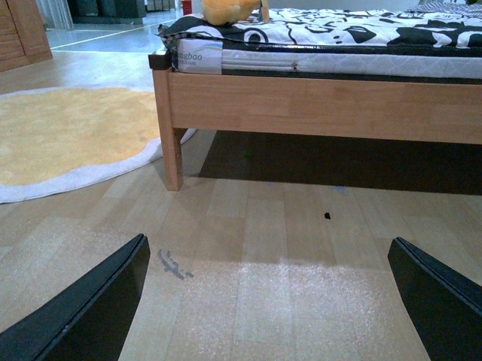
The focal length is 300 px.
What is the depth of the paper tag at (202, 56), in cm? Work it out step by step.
Real size ≈ 12.1 cm
Edge pixels: (177, 55), (222, 57)
Size in pixels = √((222 - 177)² + (57 - 55)²) = 45 px
Distance = focal length × real size / size in pixels = 300 × 12.1 / 45 = 80.7 cm
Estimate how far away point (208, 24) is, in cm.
82.5
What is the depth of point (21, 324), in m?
0.062
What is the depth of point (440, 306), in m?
0.080
